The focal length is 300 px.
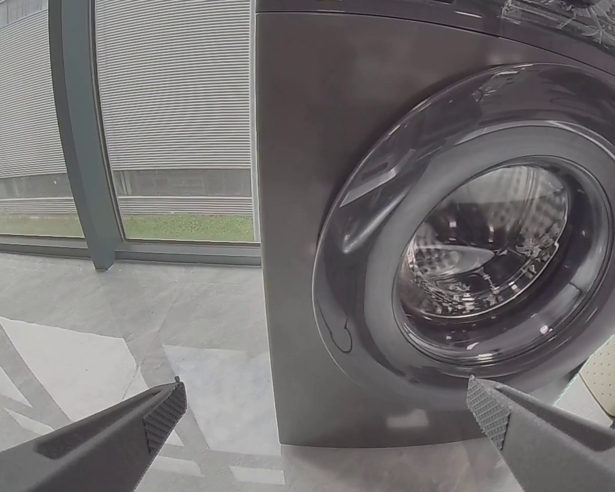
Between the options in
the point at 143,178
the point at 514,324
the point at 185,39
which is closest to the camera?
the point at 514,324

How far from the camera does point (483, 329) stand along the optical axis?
1.412 ft

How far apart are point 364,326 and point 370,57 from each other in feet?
0.90

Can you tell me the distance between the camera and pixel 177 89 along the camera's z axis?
90.8cm

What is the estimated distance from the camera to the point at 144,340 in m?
0.81

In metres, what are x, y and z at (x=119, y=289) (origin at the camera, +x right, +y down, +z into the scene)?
(-0.688, 0.163, 1.009)

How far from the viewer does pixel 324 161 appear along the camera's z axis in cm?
27.7

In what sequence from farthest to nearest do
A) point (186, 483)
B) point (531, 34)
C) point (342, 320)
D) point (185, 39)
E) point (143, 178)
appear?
point (143, 178), point (185, 39), point (186, 483), point (342, 320), point (531, 34)

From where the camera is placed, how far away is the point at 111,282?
1.04m

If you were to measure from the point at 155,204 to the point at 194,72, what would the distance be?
52.7 cm

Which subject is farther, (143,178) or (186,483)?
(143,178)

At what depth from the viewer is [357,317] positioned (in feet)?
1.08

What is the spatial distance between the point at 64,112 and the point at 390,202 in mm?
1119

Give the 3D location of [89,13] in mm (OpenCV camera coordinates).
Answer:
(-777, -806, 750)

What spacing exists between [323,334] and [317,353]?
7.9 centimetres

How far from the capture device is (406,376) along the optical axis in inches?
15.45

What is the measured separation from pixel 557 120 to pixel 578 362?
37.6cm

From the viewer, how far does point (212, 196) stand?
3.624 feet

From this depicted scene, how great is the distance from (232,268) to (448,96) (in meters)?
1.05

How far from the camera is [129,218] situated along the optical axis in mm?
1164

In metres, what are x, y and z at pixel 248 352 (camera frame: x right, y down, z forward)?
(-0.161, 0.291, 0.803)

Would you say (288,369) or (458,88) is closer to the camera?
(458,88)
